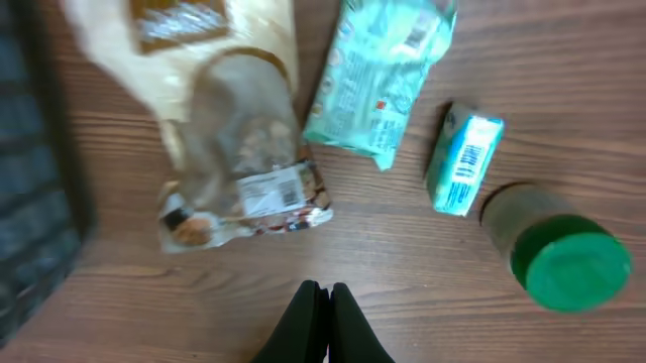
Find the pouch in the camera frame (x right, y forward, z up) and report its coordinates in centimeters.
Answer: [4.2, 23.0, 7.5]
